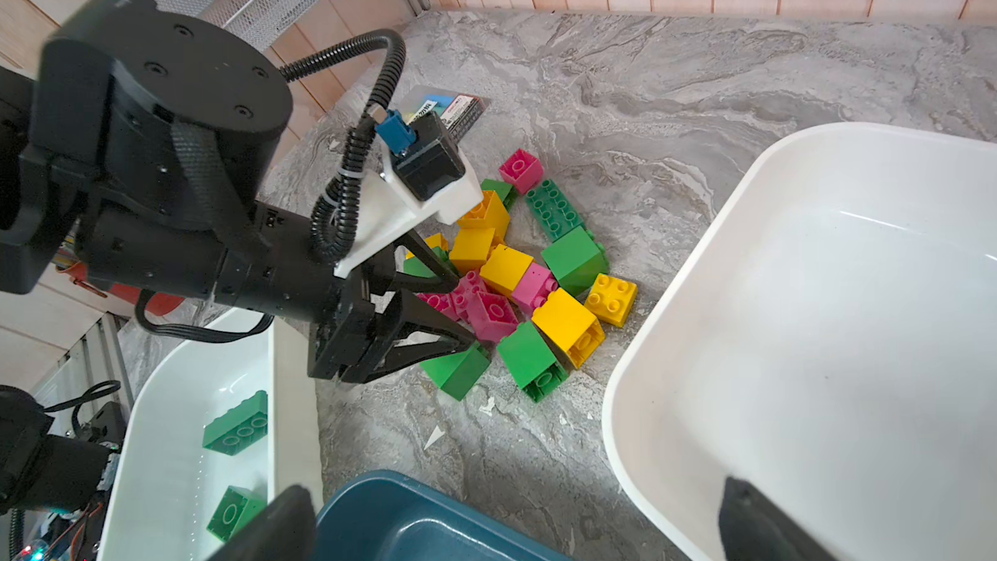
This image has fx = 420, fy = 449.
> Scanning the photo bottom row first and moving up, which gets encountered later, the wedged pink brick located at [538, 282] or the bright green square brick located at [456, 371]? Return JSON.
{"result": "the wedged pink brick"}
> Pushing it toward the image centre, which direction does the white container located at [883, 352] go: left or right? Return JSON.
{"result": "left"}
